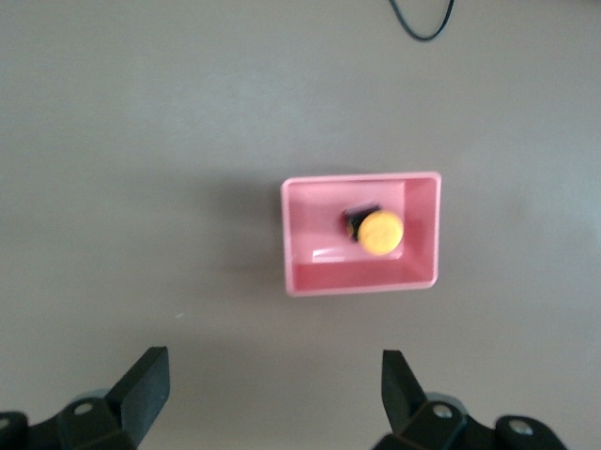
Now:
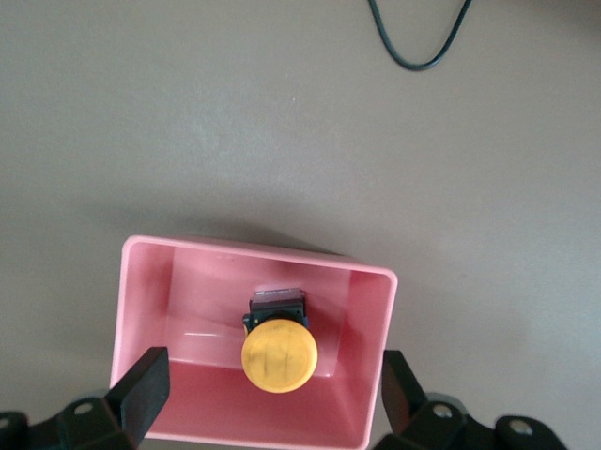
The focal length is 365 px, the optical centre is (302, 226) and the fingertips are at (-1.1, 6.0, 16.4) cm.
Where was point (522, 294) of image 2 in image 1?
[520, 180]
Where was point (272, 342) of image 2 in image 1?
[377, 223]
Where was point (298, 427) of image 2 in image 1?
[391, 281]
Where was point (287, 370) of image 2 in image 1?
[387, 238]
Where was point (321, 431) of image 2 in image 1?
[406, 280]
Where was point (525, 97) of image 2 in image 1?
[503, 46]
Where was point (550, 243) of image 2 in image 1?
[535, 142]
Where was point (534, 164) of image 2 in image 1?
[516, 91]
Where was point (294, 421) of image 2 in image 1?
[388, 279]
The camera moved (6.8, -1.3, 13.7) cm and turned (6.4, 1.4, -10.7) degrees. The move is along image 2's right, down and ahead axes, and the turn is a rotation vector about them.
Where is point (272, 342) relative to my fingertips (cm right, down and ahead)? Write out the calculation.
Match in image 1: (377, 223)
Lens distortion: small
Without the rotation = (377, 223) rotated by (-6.4, -1.4, 10.7) degrees = (364, 277)
Parallax in x = 364 − 272 = 92 px
Pixels from centre = 364 − 302 = 62 px
Depth = (focal length × move right − pixels from centre × move ahead) ÷ parallax = (365 × 6.8 − 62 × 13.7) ÷ 92 = (2482 − 849.4) ÷ 92 = 1632.6 ÷ 92 = 17.7 cm
Right of the camera = (x − centre x) × depth ÷ focal length = (272 − 302) × 17.7 ÷ 365 = -1.5 cm
Down from the camera = (y − centre y) × depth ÷ focal length = (342 − 226) × 17.7 ÷ 365 = 5.6 cm
Offset = (right, down, depth) − fingertips = (-1.5, 5.6, 17.7) − (-1.1, 6.0, 16.4) = (-0.4, -0.4, 1.3) cm
Between the fingers? maybe
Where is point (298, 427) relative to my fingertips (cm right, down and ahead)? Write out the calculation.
Match in image 1: (391, 281)
Lens distortion: small
Without the rotation = (391, 281) rotated by (-6.4, -1.4, 10.7) degrees = (368, 338)
Parallax in y = 338 − 427 = -89 px
Pixels from centre = 338 − 226 = 112 px
Depth = (focal length × move down − pixels from centre × move ahead) ÷ parallax = (365 × (-1.3) − 112 × 13.7) ÷ (-89) = (-474.5 − 1534.4) ÷ (-89) = -2008.9 ÷ (-89) = 22.6 cm
Right of the camera = (x − centre x) × depth ÷ focal length = (298 − 302) × 22.6 ÷ 365 = -0.2 cm
Down from the camera = (y − centre y) × depth ÷ focal length = (427 − 226) × 22.6 ÷ 365 = 12.4 cm
Offset = (right, down, depth) − fingertips = (-0.2, 12.4, 22.6) − (-1.1, 6.0, 16.4) = (0.9, 6.4, 6.2) cm
Between the fingers? no
